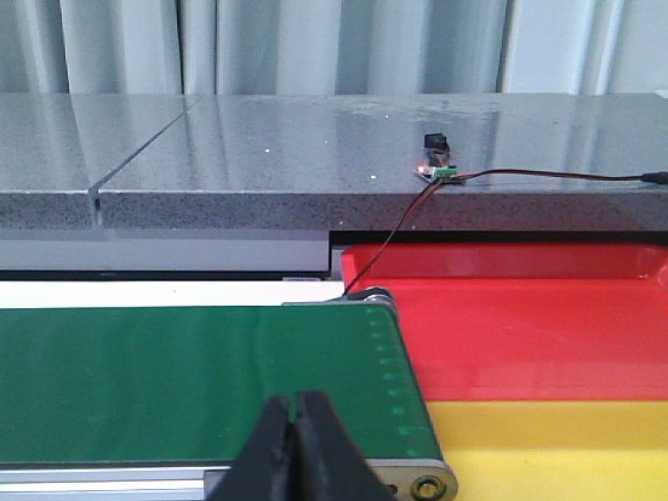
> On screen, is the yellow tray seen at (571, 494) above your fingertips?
No.
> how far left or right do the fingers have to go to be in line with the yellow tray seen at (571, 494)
Right by 15.3 cm.
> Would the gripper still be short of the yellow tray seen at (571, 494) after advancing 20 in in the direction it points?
No.
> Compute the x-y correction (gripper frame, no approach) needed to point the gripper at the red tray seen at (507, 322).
Right by 18.1 cm, down by 14.8 cm.
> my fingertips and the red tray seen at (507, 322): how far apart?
Approx. 44.4 cm.
